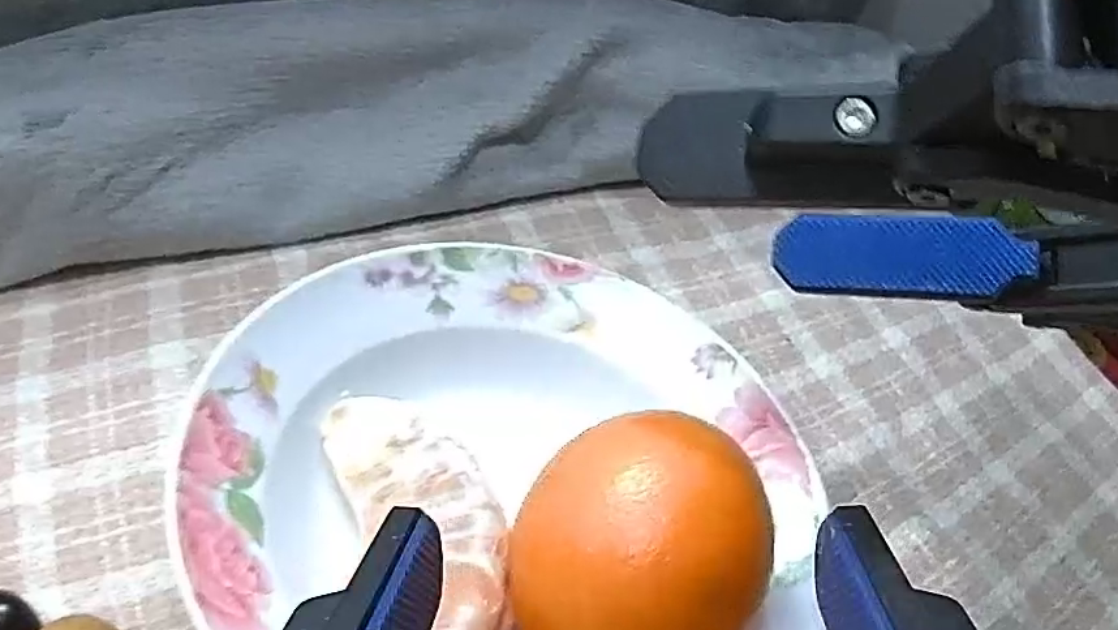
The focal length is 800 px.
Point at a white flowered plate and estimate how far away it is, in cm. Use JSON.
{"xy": [517, 351], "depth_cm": 26.0}
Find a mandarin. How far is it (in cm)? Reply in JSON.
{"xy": [641, 545], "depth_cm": 16.4}
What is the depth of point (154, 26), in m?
0.239
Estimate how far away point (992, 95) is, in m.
0.079
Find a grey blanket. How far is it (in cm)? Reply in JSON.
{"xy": [265, 121], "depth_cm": 27.0}
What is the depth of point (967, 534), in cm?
27.5
